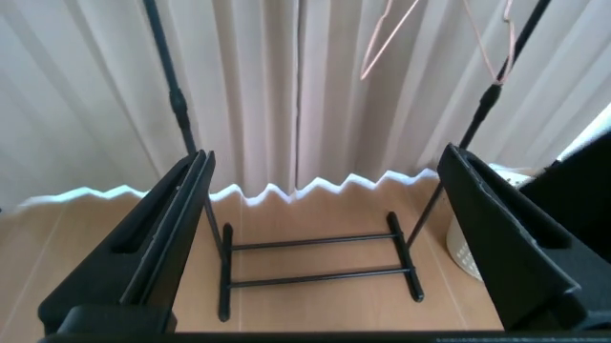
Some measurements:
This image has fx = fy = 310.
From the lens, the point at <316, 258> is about 4.4 feet away.
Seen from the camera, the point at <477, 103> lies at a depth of 4.3 feet.
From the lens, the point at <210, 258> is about 4.3 feet away.
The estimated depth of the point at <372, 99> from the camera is 4.1 feet.
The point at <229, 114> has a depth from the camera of 3.9 feet.
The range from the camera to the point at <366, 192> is 5.2 feet.
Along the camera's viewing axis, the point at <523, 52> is 3.8 feet out.
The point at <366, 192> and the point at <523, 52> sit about 2.9 feet from each other.
